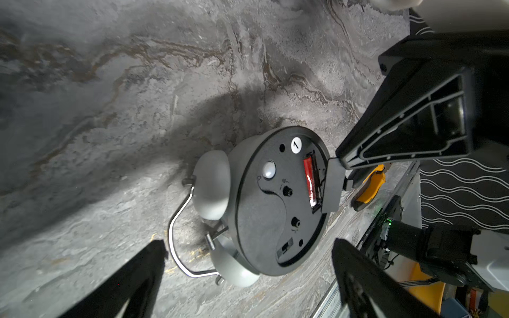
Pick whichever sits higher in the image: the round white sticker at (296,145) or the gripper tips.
The round white sticker at (296,145) is higher in the image.
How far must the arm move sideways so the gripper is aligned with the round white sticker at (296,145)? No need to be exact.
I'd say 4 centimetres right.
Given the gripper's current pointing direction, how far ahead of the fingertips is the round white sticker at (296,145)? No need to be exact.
I'd say 8 centimetres.
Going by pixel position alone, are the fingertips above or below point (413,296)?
The fingertips appear above point (413,296) in the image.
